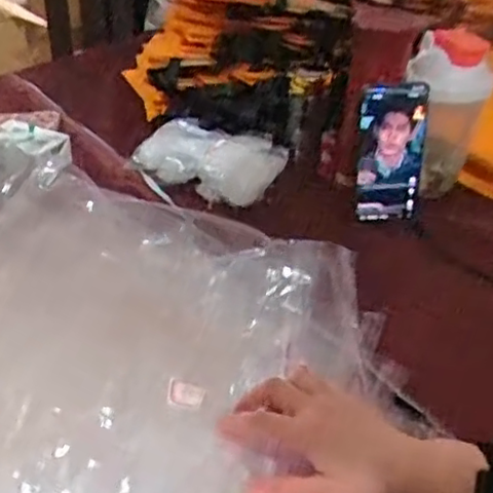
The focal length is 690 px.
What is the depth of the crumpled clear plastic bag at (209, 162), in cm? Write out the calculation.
Opposite edges: (137, 146), (273, 181)
Real span parallel to the image plane ≈ 18.2 cm
Span in pixels = √((273 − 137)² + (181 − 146)²) = 140 px
Distance from the camera = focal length × real span ÷ span in pixels = 690 × 18.2 ÷ 140 = 89.7 cm
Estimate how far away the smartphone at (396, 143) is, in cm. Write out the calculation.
Opposite edges: (395, 84), (387, 220)
Real span parallel to the image plane ≈ 15.4 cm
Span in pixels = √((395 − 387)² + (220 − 84)²) = 136 px
Distance from the camera = focal length × real span ÷ span in pixels = 690 × 15.4 ÷ 136 = 78.1 cm
